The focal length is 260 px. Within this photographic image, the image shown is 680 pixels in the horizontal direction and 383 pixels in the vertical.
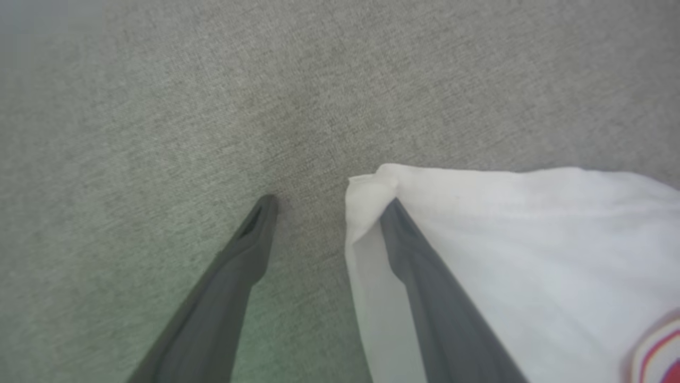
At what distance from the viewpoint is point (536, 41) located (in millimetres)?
104

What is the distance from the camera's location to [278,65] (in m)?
0.102

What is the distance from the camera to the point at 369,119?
10.0cm

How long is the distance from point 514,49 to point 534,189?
5.6cm

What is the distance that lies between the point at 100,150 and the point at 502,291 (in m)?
0.166

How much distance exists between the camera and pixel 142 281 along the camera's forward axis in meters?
0.095

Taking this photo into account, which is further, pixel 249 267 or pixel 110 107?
pixel 110 107

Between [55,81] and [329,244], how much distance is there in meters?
0.133

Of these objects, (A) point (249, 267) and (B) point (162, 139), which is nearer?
(A) point (249, 267)

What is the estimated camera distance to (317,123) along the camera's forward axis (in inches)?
3.95

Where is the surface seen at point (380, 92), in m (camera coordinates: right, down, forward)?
(0.016, -0.034, 0.101)

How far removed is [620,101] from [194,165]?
174 millimetres

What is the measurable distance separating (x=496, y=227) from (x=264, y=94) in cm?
10.3

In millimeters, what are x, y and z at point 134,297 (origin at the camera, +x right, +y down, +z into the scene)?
(-78, 44, 95)

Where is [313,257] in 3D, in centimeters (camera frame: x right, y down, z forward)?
(-1.0, 2.8, 9.7)

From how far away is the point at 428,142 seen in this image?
3.94 inches

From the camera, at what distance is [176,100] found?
10.1cm

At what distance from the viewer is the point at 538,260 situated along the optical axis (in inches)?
3.88

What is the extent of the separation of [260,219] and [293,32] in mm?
74

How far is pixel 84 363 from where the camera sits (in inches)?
3.67
